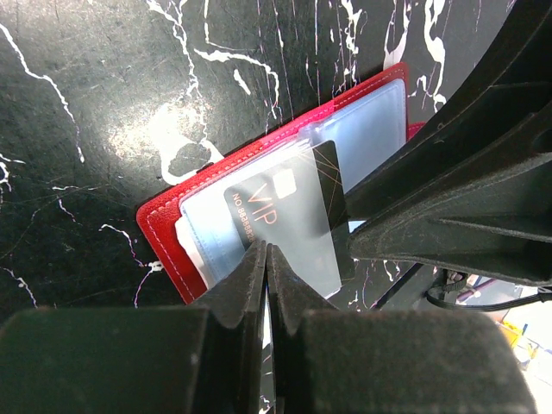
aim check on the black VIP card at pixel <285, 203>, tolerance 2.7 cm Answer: Yes.
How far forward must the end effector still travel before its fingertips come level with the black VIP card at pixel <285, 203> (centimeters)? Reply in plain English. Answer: The black VIP card at pixel <285, 203> is 1.7 cm ahead.
